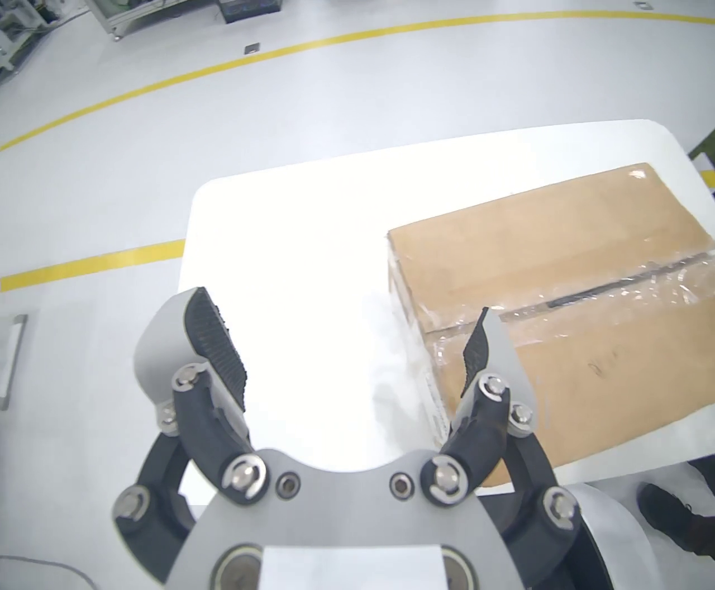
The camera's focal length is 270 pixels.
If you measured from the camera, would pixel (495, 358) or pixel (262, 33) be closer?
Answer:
pixel (495, 358)
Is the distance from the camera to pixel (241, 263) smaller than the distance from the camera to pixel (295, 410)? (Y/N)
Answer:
N
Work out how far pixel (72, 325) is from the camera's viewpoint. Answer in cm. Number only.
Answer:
121.9
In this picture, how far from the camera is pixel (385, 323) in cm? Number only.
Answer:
41.4
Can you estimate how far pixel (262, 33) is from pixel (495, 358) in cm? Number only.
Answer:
277.1
